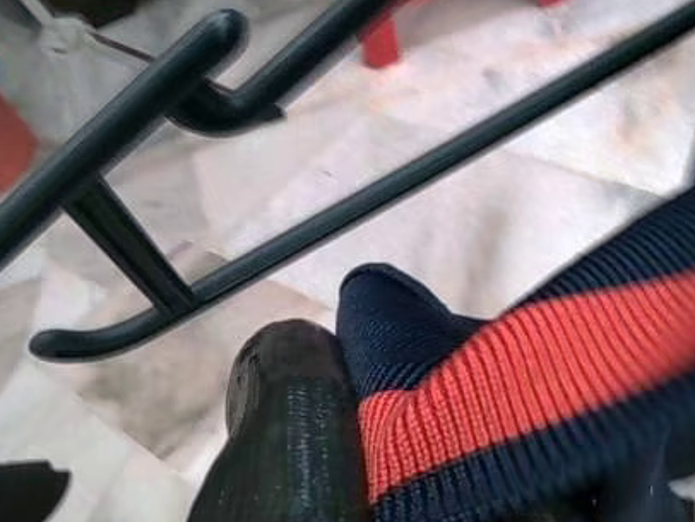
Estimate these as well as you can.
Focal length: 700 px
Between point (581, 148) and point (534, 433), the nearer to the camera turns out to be point (534, 433).
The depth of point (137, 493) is 89.7 centimetres.
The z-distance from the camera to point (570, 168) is 95.5 centimetres.
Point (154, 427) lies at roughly 93.7 centimetres from the camera.
